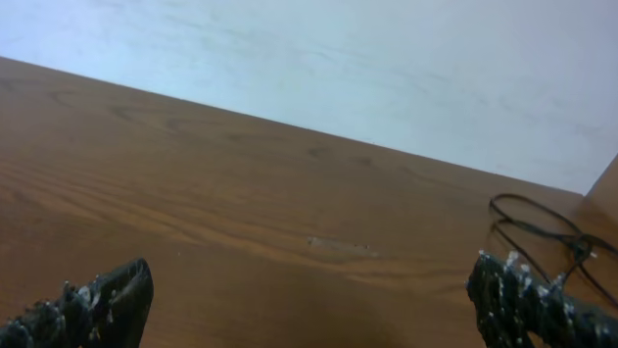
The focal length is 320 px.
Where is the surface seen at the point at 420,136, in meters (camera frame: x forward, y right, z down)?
(0.615, 0.215, -0.072)

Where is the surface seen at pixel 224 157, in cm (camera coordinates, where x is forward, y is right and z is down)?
(46.4, -12.3, -2.4)

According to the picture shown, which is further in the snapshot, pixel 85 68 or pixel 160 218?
pixel 85 68

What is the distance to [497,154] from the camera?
0.62 meters

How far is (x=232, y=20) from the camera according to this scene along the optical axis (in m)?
0.54

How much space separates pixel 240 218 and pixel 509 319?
12.20 inches

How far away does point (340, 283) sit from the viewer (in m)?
0.31

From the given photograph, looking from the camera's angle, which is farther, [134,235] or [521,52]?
[521,52]

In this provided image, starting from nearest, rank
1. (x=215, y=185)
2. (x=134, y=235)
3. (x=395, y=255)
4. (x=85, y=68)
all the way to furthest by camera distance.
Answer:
1. (x=134, y=235)
2. (x=395, y=255)
3. (x=215, y=185)
4. (x=85, y=68)

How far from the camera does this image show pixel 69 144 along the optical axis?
408 millimetres

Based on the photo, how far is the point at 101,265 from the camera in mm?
272

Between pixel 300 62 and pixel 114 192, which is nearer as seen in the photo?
pixel 114 192

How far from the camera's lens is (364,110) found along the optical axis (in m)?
0.60

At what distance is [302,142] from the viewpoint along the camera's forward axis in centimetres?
56.0

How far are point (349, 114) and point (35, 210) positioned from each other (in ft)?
1.57

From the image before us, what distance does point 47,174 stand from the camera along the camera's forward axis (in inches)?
13.82

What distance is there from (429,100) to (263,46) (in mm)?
312

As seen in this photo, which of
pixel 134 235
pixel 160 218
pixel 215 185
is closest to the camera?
pixel 134 235

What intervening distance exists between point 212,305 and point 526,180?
647 millimetres

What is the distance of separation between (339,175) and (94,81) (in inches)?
19.36

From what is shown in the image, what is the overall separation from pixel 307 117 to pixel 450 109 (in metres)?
0.26

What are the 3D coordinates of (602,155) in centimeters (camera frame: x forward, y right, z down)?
(60.5, 55.7, -3.5)

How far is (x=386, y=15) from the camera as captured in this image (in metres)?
0.52
